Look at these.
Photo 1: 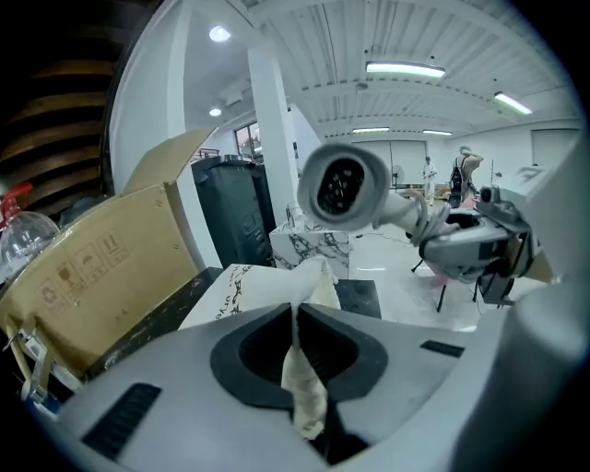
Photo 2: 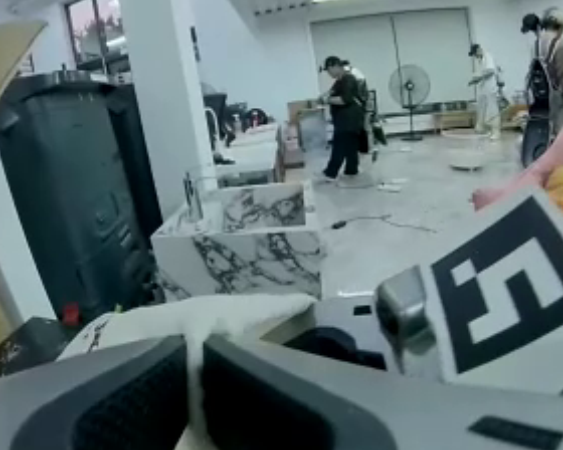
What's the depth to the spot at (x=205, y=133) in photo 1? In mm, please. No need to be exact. 325 mm.
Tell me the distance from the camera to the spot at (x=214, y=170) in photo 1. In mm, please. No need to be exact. 729 mm.
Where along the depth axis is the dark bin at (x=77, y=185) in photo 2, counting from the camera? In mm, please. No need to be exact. 778 mm.
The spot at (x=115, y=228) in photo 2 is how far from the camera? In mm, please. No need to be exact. 955 mm.
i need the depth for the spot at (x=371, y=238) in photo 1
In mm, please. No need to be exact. 2236 mm.
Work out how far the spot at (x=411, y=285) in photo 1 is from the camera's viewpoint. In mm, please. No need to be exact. 1137 mm.
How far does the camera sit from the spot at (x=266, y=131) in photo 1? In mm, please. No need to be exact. 1036 mm.
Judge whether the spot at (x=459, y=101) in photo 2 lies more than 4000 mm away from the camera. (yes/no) Yes.
